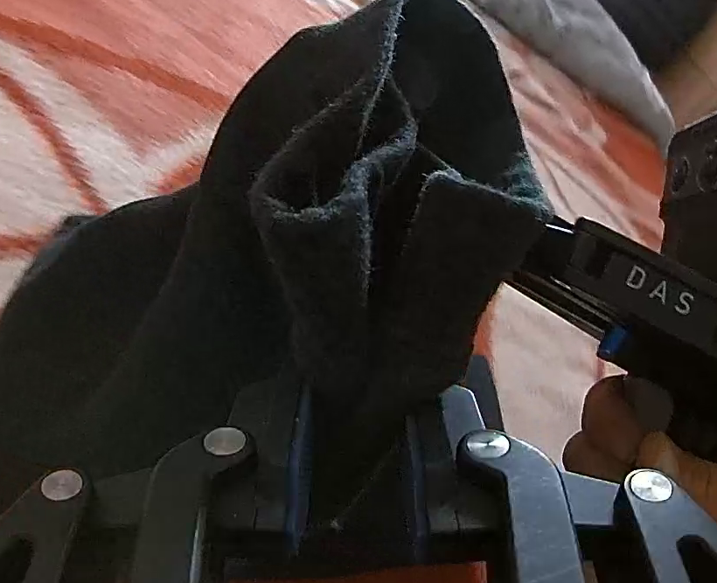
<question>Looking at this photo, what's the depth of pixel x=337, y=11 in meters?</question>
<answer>0.62</answer>
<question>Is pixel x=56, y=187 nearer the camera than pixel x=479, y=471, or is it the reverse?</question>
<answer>pixel x=479, y=471</answer>
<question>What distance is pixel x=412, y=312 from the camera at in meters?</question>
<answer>0.10</answer>
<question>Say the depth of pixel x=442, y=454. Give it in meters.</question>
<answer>0.09</answer>
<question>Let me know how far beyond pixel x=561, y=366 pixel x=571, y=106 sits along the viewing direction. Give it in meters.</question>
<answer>0.49</answer>
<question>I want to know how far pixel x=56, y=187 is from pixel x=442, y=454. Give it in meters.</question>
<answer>0.29</answer>
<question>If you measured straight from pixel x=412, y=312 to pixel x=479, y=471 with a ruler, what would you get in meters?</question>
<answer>0.03</answer>
